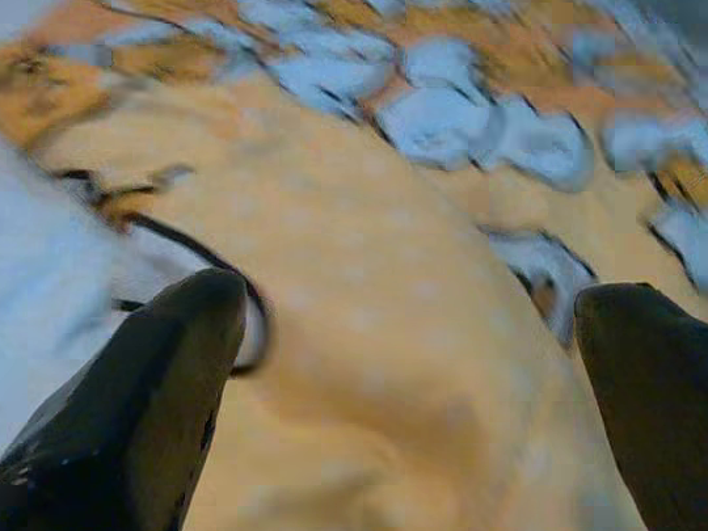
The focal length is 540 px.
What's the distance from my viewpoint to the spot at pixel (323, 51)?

51.5 cm

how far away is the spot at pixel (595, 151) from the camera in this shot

40.4 cm

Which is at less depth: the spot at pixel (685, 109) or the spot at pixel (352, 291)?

the spot at pixel (352, 291)

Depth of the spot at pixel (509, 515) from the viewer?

15.9 cm

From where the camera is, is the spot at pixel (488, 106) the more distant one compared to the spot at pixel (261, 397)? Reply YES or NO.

YES

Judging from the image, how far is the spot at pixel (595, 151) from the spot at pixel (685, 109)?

16.1 cm

